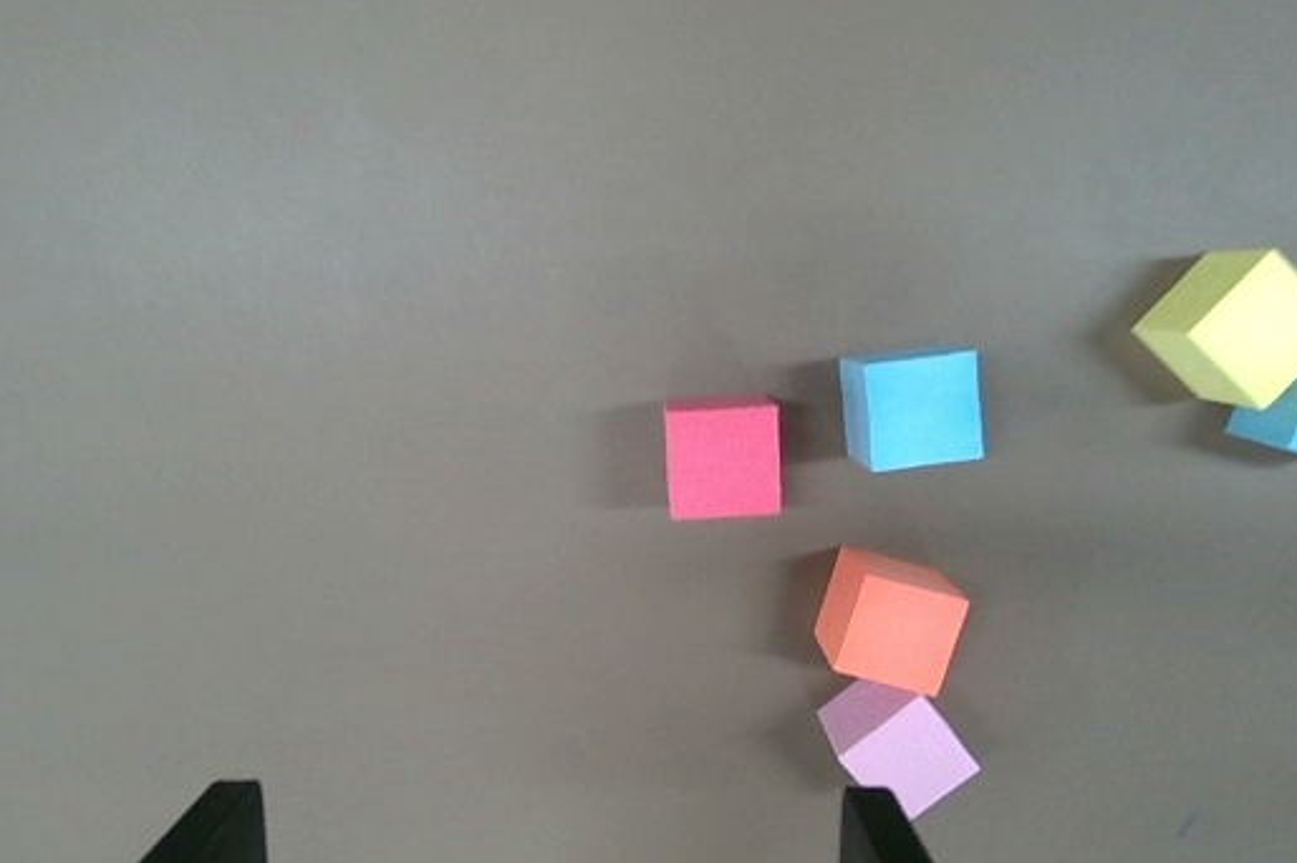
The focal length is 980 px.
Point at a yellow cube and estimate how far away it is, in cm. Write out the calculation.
Pixel: (1242, 324)
Edge pixels: (1188, 273), (1293, 382)
Size in pixels = √((1293 − 1188)² + (382 − 273)²) = 151 px
Actual size ≈ 8.2 cm
Depth = focal length × actual size / size in pixels = 980 × 8.2 / 151 = 53.2 cm
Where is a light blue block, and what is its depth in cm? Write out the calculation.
Pixel: (912, 405)
Edge pixels: (908, 352), (916, 465)
Size in pixels = √((916 − 908)² + (465 − 352)²) = 113 px
Actual size ≈ 6.2 cm
Depth = focal length × actual size / size in pixels = 980 × 6.2 / 113 = 53.8 cm
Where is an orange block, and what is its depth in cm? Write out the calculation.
Pixel: (889, 624)
Edge pixels: (823, 603), (957, 640)
Size in pixels = √((957 − 823)² + (640 − 603)²) = 139 px
Actual size ≈ 7.9 cm
Depth = focal length × actual size / size in pixels = 980 × 7.9 / 139 = 55.7 cm
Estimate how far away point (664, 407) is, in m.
0.58
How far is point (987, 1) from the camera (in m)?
0.55
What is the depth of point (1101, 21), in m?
0.55
